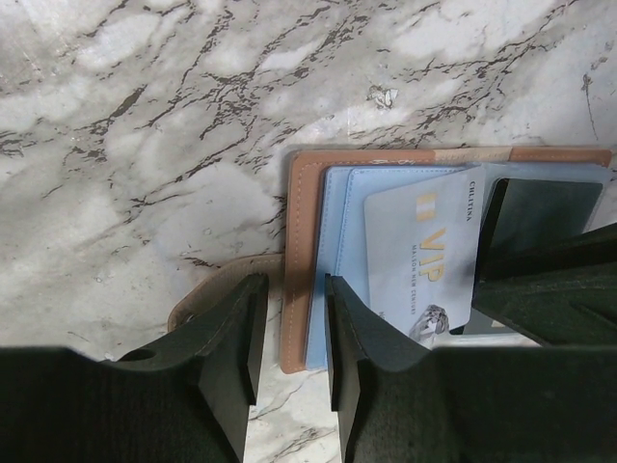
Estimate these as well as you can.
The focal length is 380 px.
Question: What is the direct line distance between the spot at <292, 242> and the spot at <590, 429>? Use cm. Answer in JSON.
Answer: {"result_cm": 12}

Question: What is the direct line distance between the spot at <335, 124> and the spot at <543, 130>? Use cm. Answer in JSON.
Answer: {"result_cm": 10}

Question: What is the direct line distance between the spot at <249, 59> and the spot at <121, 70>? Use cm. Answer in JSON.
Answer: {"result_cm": 4}

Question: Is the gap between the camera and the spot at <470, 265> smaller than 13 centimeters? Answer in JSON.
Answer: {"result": false}

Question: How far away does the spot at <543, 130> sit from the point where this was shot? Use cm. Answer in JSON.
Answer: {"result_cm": 17}

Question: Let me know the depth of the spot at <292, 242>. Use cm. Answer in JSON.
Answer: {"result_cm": 15}

